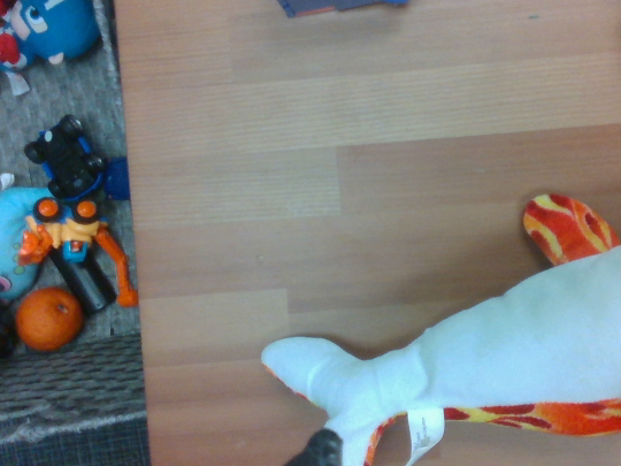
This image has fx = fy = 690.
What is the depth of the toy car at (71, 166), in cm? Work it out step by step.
Real size ~ 8.8 cm
Endpoints: (47, 130), (89, 192)
Size in the image = sqrt((89 - 47)**2 + (192 - 130)**2) = 75 px
Distance = focal length * real size / size in the image = 690 * 8.8 / 75 = 81.0 cm
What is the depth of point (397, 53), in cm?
43.4
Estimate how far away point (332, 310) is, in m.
0.434
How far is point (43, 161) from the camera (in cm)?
82.1
